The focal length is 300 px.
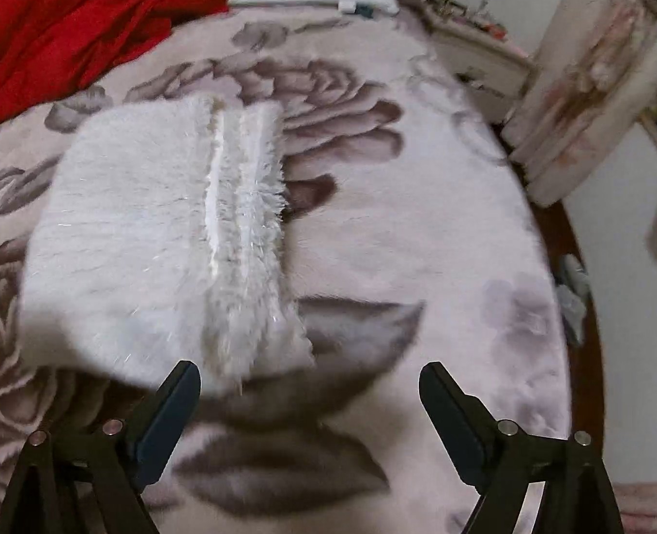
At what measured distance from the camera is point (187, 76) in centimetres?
40.0

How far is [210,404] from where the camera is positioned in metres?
0.226

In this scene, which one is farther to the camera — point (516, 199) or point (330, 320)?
point (516, 199)

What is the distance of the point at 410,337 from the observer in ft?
0.919

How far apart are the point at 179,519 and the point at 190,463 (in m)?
0.063

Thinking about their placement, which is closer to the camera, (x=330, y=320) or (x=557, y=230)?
(x=330, y=320)

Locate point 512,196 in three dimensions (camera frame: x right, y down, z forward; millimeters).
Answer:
(294, -114, 398)

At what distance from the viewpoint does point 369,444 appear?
0.763 ft

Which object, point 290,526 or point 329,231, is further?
point 329,231

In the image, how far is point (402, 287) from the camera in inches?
11.81

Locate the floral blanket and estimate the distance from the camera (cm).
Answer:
[433,254], 32.2 cm

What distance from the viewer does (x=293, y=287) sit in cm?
28.3

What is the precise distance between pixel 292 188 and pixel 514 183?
1.208 feet

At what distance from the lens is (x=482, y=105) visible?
1.007 metres

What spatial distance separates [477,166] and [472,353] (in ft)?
0.947

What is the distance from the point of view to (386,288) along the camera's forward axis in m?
0.297

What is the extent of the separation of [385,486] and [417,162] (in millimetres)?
386

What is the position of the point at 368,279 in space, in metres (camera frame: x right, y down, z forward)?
(0.040, 0.013, 0.297)
